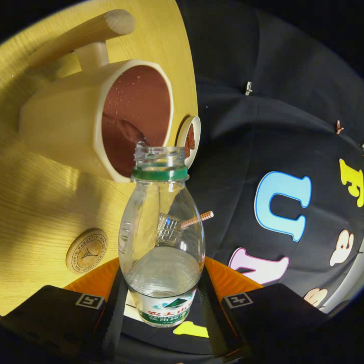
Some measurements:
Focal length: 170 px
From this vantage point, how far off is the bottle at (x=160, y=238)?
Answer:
85 mm
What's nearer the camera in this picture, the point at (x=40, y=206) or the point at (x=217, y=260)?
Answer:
the point at (x=40, y=206)
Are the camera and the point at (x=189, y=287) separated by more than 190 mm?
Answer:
no
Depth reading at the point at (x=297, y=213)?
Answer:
596 mm
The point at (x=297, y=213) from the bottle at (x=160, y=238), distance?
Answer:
748 mm
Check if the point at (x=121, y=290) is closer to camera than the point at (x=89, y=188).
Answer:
yes
